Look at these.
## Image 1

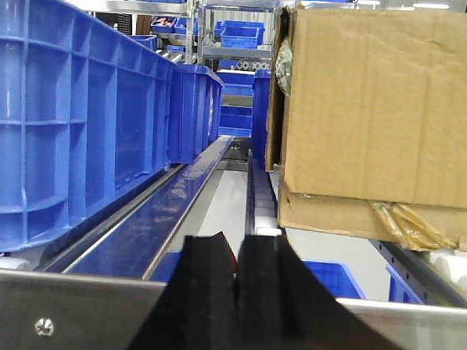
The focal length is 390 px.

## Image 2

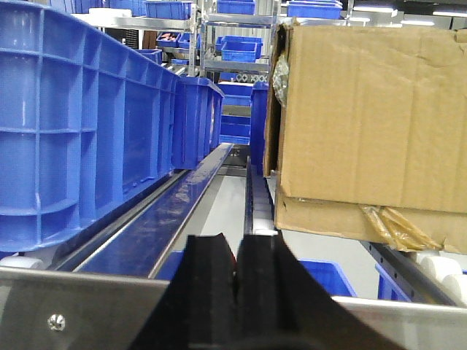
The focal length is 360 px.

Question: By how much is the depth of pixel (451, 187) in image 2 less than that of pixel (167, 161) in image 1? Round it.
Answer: 0.32 m

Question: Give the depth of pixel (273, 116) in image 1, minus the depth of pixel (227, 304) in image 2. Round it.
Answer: 0.28 m

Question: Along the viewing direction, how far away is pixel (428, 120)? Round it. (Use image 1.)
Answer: 0.31 m

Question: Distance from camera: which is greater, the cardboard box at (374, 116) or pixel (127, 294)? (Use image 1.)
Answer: the cardboard box at (374, 116)

